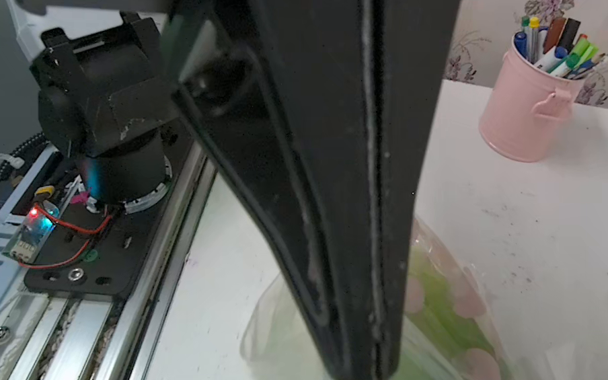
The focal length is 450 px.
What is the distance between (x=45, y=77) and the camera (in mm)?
316

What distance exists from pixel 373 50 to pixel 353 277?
3.8 centimetres

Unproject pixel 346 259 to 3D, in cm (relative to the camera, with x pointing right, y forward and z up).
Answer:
(0.8, 8.2, -1.1)

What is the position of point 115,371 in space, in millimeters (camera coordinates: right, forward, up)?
(-122, 347, -113)

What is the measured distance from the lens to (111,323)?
370 mm

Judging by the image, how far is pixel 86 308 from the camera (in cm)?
37.3

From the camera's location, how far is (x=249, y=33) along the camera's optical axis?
70 millimetres

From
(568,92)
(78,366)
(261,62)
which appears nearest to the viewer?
(261,62)

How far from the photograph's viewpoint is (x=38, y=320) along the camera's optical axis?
0.365 metres

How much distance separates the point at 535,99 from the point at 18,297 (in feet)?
1.570

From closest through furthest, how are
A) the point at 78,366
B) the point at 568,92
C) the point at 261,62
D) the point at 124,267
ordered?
the point at 261,62
the point at 78,366
the point at 124,267
the point at 568,92

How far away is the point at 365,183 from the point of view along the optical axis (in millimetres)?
80

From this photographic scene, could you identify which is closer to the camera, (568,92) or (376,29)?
(376,29)

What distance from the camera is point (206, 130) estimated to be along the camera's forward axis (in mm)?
105

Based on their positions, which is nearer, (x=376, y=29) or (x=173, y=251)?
(x=376, y=29)

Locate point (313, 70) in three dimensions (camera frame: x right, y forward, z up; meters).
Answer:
(0.002, 0.071, 0.018)

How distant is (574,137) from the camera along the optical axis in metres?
0.544

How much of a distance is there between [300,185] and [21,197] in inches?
16.24

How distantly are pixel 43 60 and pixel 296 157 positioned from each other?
0.945 ft

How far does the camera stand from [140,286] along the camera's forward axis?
0.383 meters

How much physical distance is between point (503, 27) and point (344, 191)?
642 millimetres

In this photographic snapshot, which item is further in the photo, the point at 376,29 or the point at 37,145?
the point at 37,145

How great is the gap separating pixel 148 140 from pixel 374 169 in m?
0.338
